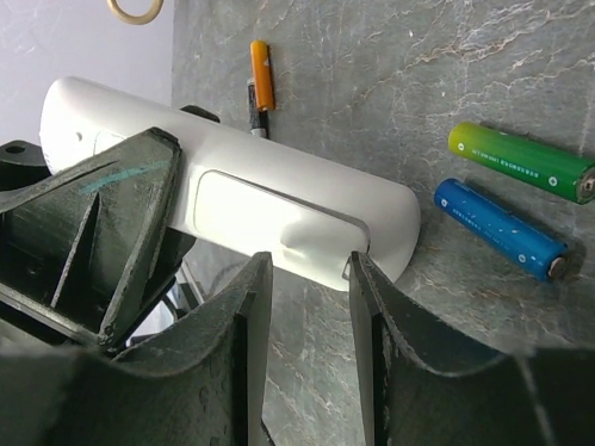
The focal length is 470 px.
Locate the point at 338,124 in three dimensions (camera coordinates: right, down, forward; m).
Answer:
(0.019, -0.045, 0.212)

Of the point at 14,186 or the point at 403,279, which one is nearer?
the point at 403,279

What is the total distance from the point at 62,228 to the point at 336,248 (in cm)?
10.2

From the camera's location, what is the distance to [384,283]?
0.377 ft

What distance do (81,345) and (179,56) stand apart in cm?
42.1

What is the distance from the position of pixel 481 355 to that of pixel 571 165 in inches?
2.27

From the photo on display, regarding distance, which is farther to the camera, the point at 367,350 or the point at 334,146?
the point at 334,146

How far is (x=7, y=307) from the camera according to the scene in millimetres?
185

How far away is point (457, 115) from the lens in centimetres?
14.4

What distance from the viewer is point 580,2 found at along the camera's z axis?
10.6cm

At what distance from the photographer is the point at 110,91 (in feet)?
0.55

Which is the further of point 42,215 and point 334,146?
point 334,146

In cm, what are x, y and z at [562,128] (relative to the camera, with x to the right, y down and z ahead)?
(6.6, -2.4, 11.2)

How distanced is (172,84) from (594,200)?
0.54 meters

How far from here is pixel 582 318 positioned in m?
0.11

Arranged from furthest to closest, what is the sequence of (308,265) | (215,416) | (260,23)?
(260,23) > (308,265) > (215,416)

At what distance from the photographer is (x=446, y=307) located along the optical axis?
154 mm

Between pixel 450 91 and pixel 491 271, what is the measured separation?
58mm

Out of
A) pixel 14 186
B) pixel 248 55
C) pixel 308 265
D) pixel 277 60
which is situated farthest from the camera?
pixel 248 55

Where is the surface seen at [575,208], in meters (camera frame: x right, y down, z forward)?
(0.068, -0.004, 0.110)

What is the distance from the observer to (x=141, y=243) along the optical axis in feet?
0.53

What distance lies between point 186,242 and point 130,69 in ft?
1.54

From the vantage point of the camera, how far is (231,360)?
7.6cm
